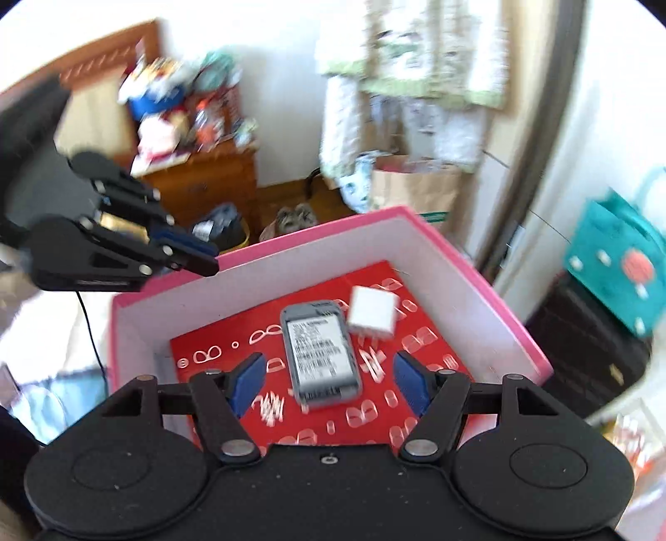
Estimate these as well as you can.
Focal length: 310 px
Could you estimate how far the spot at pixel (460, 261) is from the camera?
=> approximately 26.4 centimetres
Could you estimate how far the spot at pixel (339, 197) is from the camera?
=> approximately 168.9 centimetres
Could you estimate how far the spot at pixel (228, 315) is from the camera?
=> approximately 30.4 centimetres
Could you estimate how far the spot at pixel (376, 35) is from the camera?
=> approximately 60.9 centimetres
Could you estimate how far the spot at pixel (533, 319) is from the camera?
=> approximately 70.0 centimetres
